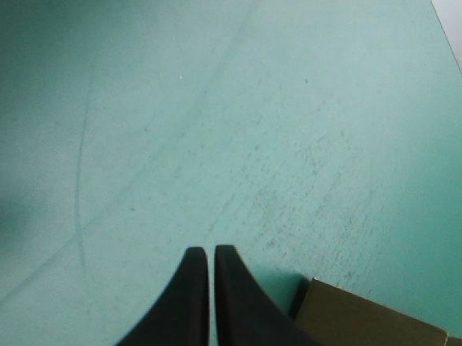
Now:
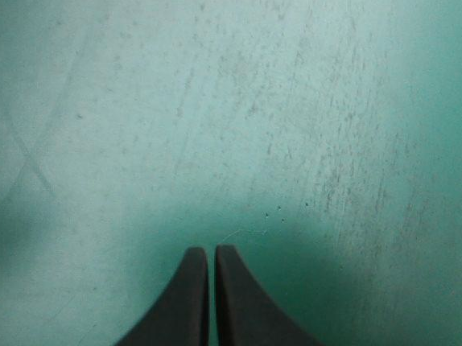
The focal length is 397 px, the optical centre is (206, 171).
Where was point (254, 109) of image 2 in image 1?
[272, 244]
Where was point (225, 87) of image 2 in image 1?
[255, 217]
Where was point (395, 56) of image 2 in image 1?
[398, 232]
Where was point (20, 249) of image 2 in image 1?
[37, 315]
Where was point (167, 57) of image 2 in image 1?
[217, 179]
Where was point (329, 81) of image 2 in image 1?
[339, 237]
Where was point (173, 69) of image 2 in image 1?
[218, 190]
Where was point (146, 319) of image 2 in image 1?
on the gripper
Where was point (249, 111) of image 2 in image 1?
[268, 244]
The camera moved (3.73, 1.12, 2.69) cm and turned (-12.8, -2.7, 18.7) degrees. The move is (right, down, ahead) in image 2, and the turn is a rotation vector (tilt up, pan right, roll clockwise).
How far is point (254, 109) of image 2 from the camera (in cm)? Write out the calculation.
In image 1: (272, 244)
Lens distortion: small
Corrected for the turn = (272, 244) rotated by (12.8, 2.7, -18.7) degrees = (296, 128)
Disparity in x = 296 - 254 = 42 px
Pixels from centre = 296 - 206 = 90 px
Depth = (focal length * move right - pixels from centre * move ahead) / disparity = (397 * 3.73 - 90 * 2.69) / 42 = (1480.81 - 242.1) / 42 = 1238.71 / 42 = 29.5 cm
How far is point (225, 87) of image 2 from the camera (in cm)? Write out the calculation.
In image 1: (255, 217)
Lens distortion: small
Corrected for the turn = (255, 217) rotated by (12.8, 2.7, -18.7) degrees = (272, 108)
Disparity in x = 272 - 225 = 47 px
Pixels from centre = 272 - 206 = 66 px
Depth = (focal length * move right - pixels from centre * move ahead) / disparity = (397 * 3.73 - 66 * 2.69) / 47 = (1480.81 - 177.54) / 47 = 1303.27 / 47 = 27.7 cm
